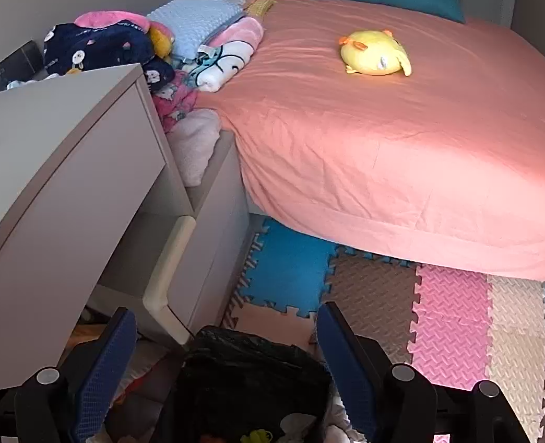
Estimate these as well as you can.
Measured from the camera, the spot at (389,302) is 90 cm away.
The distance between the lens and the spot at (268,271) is 100 cm.
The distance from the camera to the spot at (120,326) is 9 cm.
